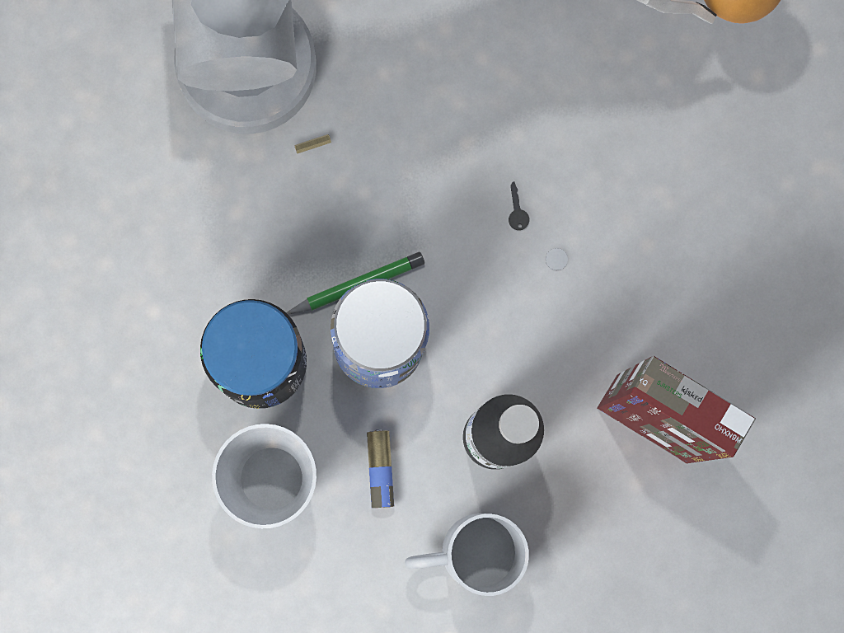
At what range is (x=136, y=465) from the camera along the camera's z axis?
1.410 meters

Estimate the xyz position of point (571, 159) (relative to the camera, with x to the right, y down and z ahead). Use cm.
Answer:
(14.3, -15.0, 146.2)

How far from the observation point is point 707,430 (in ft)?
4.095

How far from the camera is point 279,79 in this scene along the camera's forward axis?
4.324ft

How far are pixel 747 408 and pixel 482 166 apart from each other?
0.339m

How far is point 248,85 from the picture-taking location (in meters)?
1.327

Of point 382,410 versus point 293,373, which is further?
point 382,410

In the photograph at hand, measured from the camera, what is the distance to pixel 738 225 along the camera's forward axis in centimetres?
146.0

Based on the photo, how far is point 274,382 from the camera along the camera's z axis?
1288mm

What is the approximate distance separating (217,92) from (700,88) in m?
0.463

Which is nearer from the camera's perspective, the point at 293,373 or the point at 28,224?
the point at 293,373

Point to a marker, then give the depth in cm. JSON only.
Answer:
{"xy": [343, 287], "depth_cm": 142.5}

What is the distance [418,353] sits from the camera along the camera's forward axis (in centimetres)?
130.0

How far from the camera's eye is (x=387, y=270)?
142.8 centimetres

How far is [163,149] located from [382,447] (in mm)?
351

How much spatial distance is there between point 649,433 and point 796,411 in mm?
156

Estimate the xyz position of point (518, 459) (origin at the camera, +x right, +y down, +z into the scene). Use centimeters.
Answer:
(8.1, 11.9, 127.6)
